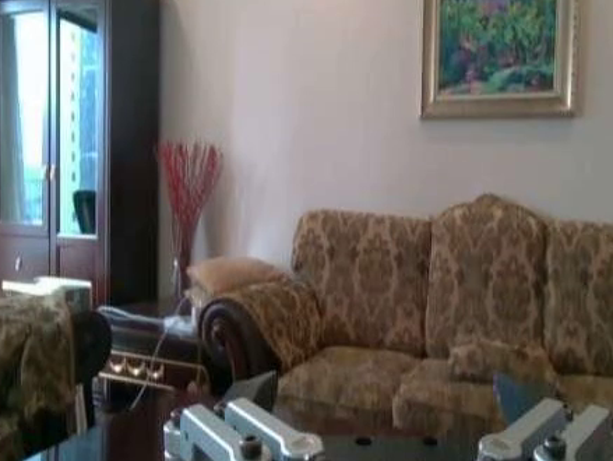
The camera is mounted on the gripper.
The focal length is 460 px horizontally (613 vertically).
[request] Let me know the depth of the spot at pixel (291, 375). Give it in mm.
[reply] 1835 mm
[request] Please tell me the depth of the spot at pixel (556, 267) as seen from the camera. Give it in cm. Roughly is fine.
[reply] 193 cm
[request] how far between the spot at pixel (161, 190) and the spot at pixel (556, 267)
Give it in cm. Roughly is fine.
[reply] 249 cm
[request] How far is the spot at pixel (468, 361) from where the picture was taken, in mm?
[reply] 1650 mm
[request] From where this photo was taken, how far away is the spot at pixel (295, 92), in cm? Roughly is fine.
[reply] 280 cm
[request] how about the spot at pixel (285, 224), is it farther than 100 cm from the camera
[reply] yes
